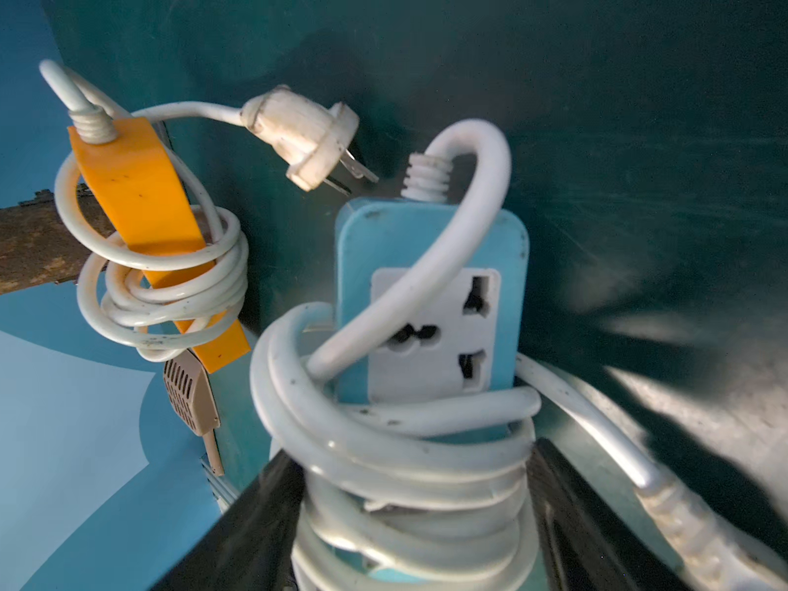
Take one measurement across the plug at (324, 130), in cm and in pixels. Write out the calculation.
Actual size ≈ 2.9 cm
Opposite edges: (287, 162), (350, 109)
Size in pixels = √((350 − 287)² + (162 − 109)²) = 82 px
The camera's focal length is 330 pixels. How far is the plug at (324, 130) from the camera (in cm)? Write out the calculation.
Distance = focal length × actual size / size in pixels = 330 × 2.9 / 82 = 11.7 cm
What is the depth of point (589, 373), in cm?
10.9
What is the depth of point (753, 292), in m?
0.08
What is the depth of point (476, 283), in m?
0.09
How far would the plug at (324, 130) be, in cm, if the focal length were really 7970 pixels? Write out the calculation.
Distance = focal length × actual size / size in pixels = 7970 × 2.9 / 82 = 281.9 cm
